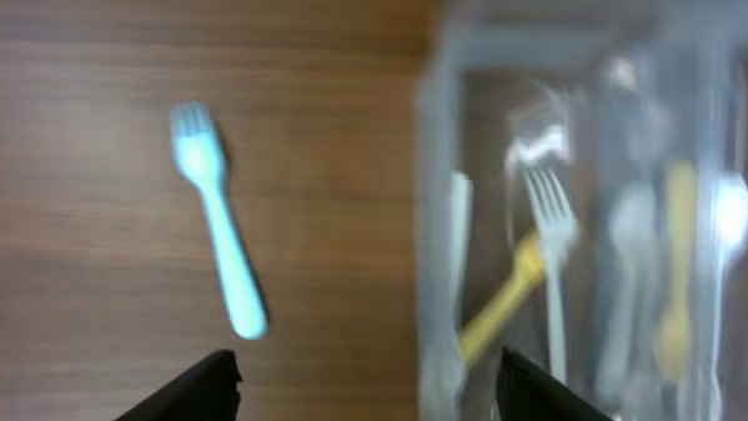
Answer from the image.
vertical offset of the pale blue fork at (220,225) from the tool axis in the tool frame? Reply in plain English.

The TCP, moving up or down in the end effector's frame to center on the pale blue fork at (220,225), needs to go 4.4 cm down.

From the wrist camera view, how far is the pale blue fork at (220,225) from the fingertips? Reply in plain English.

The fingertips are 19.9 cm from the pale blue fork at (220,225).

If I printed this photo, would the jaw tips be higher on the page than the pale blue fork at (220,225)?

No.

